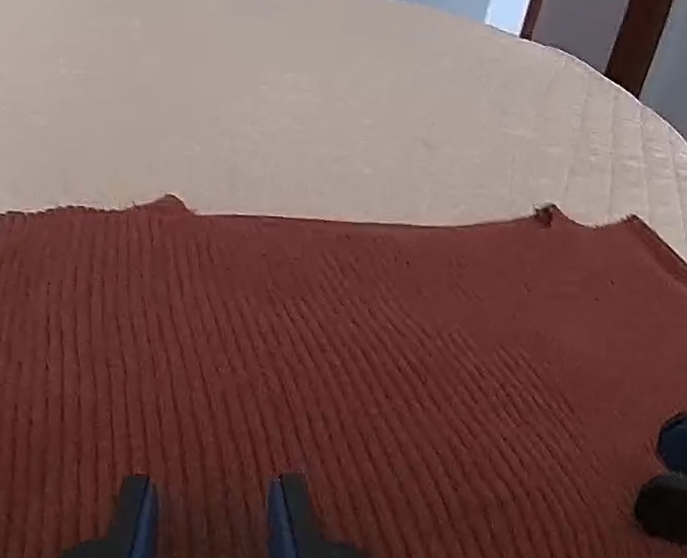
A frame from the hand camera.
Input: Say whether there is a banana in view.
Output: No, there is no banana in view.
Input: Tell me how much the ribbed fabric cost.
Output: Can't tell from the photo.
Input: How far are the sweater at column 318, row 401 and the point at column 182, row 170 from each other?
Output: 15.0 cm
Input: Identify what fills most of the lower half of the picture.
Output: It is a dark red ribbed piece of fabric, possibly a garment.
